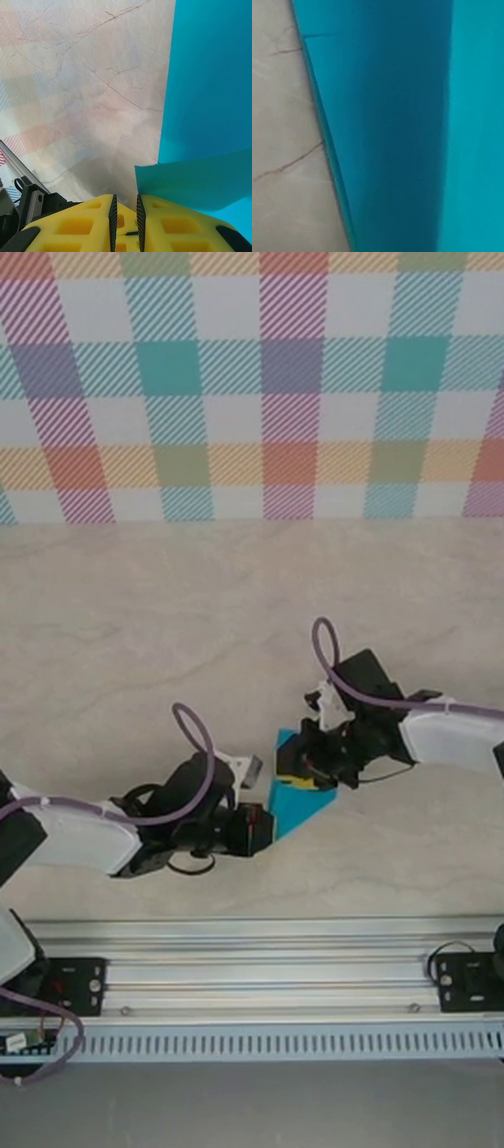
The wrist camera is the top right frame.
Depth reading at the sheet at (x=406, y=97), in meters? Just the number.
0.090

depth of the surface at (x=325, y=28)
[meters] Just the number.
0.088

Are the camera and the surface at (x=397, y=196) less than 0.04 m apart? True or false?
false

Estimate the distance from the camera to the surface at (x=312, y=220). [meters] Just the number.
0.087

Camera distance of the surface at (x=499, y=114), in meters? Just the number.
0.104

Estimate the distance that separates the surface at (x=312, y=220) and the sheet at (x=406, y=97). [meters] Just the number.
0.027

